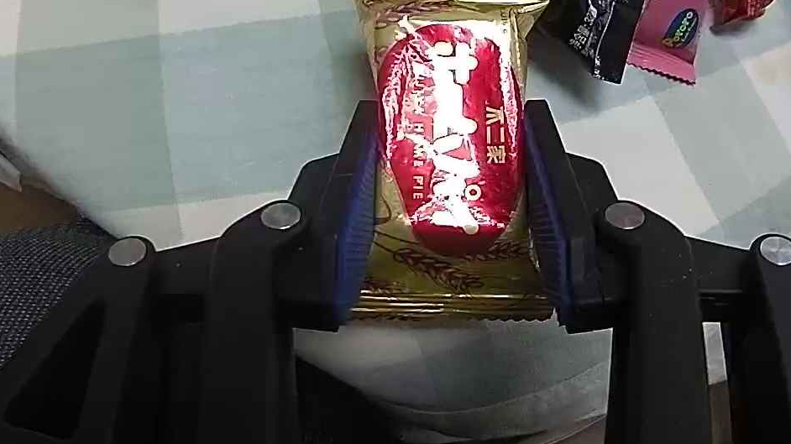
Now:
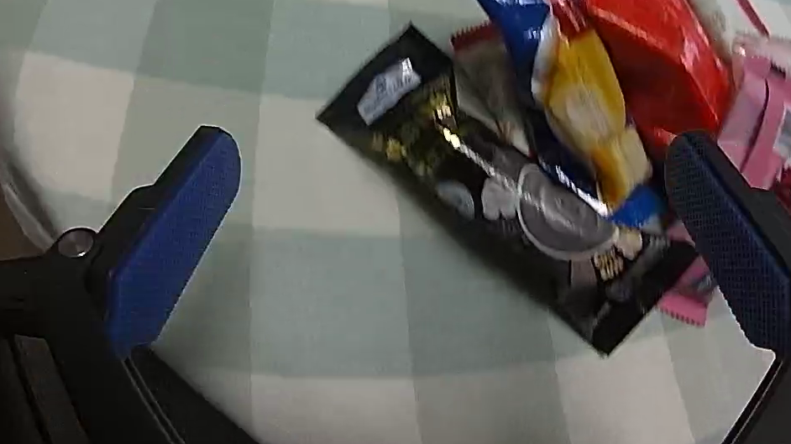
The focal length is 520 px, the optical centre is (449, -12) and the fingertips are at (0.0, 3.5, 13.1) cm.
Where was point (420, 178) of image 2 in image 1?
out of view
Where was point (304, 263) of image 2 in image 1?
[215, 59]
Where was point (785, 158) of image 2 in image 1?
out of view
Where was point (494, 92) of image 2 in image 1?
out of view
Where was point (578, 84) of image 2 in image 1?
out of view
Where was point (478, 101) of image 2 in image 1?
out of view
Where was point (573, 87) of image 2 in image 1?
out of view
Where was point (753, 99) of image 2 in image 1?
out of view
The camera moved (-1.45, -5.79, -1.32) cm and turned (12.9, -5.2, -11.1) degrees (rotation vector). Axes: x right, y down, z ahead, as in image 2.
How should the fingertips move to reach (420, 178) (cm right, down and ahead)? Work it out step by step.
Same point in image 1: out of view, so can't triangulate
Depth ~ 20.2 cm
Right of the camera ~ -1.2 cm
Down from the camera ~ 7.8 cm
Offset = (right, down, depth) - fingertips = (-1.2, 7.8, 20.2) - (0.0, 3.5, 13.1) = (-1.2, 4.3, 7.1) cm
If I closed now, would that point be between the fingertips? no
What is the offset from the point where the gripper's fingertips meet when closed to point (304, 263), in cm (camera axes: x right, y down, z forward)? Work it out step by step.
Same point in image 1: (215, 59)
Lens distortion: too large to triangulate
Depth ~ 17.1 cm
Right of the camera ~ -5.5 cm
Down from the camera ~ 10.4 cm
Offset = (right, down, depth) - fingertips = (-5.5, 10.4, 17.1) - (0.0, 3.5, 13.1) = (-5.5, 6.9, 4.0) cm
If I closed now, would that point be between the fingertips? no
